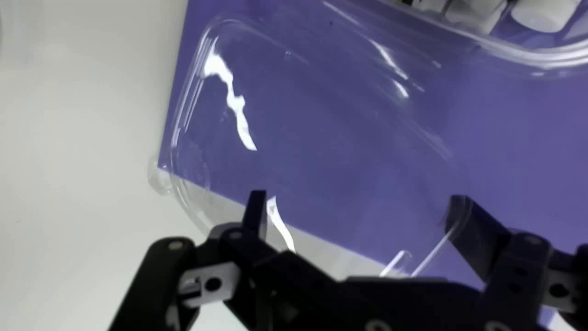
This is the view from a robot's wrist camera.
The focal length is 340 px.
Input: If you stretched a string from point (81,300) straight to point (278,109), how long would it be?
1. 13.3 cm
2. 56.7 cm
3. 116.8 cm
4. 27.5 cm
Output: 4
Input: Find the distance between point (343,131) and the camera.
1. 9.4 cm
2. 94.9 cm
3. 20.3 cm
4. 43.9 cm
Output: 3
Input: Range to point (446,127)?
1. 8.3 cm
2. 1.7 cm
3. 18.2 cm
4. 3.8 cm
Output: 3
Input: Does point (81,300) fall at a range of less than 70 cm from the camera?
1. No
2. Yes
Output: 2
